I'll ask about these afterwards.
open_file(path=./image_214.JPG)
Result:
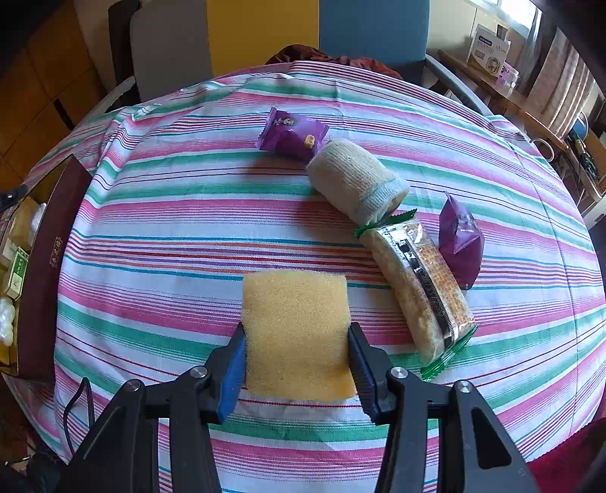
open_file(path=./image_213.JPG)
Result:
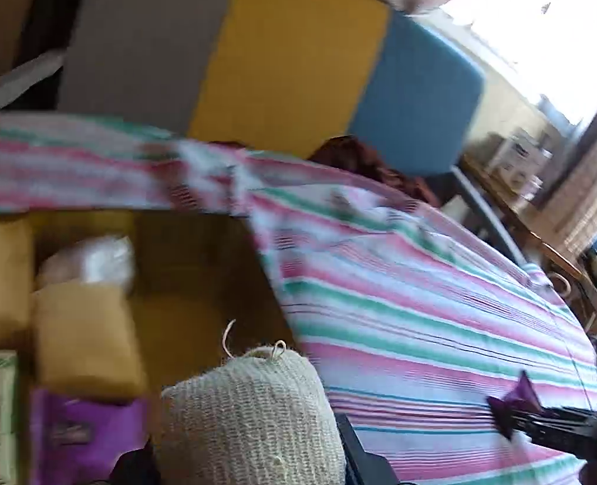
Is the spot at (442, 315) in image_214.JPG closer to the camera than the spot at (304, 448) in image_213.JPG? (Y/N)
N

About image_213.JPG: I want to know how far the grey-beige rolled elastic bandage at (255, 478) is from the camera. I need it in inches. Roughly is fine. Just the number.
3

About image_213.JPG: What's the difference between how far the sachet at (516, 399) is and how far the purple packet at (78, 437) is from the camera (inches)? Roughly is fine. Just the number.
7

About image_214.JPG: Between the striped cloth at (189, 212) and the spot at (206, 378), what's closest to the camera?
spot at (206, 378)

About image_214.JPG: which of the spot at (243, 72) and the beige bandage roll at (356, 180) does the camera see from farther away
spot at (243, 72)

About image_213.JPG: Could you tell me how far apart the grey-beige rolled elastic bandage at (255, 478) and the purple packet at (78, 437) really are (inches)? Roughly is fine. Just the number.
4

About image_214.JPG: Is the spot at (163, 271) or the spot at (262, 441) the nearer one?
spot at (262, 441)

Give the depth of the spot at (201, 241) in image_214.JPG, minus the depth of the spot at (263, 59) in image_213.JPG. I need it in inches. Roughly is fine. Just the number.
-25

